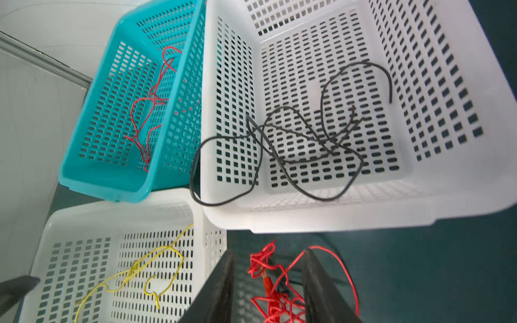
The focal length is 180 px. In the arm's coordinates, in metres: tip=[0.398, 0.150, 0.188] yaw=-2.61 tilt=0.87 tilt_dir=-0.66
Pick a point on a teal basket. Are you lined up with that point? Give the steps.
Teal basket: at (103, 172)
Spot straight below the gripper: (316, 234)
Error right in the image ~ -0.402 m
Error up in the image ~ 0.107 m
Image right, in the arm's axes = (cos(yaw), sin(yaw)) = (cos(-2.61), sin(-2.61)) = (-0.862, -0.507)
Image up, in the arm's axes = (-sin(yaw), cos(yaw)) = (0.507, -0.862)
Move = error right * image right + error up * image up = -0.402 * (-0.862, -0.507) + 0.107 * (0.507, -0.862) = (0.401, 0.112) m
Goal = tip + move = (0.398, 0.150) + (0.401, 0.112) = (0.799, 0.262) m
Distance to move = sqrt(0.401**2 + 0.112**2) = 0.416 m
Lined up (within 0.02 m)? 0.416 >= 0.02, so no
